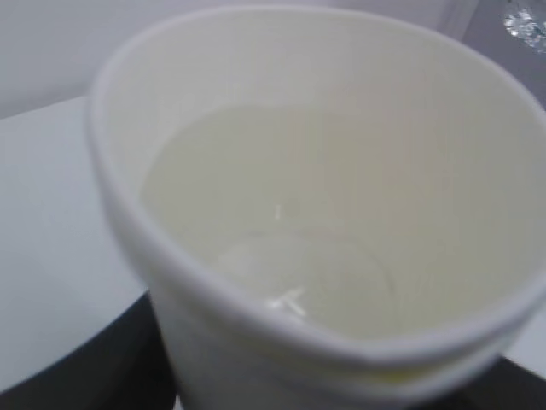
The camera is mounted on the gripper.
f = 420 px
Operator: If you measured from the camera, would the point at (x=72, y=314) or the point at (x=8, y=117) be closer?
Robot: the point at (x=72, y=314)
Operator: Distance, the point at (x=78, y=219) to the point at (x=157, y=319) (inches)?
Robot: about 8.2 in
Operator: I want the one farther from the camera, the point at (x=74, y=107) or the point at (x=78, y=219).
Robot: the point at (x=74, y=107)
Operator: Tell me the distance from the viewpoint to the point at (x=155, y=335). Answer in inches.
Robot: about 3.3 in
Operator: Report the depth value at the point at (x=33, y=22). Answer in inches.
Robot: about 13.1 in
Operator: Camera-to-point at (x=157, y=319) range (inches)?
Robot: about 3.5 in
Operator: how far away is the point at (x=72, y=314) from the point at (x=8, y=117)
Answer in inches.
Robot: about 8.9 in
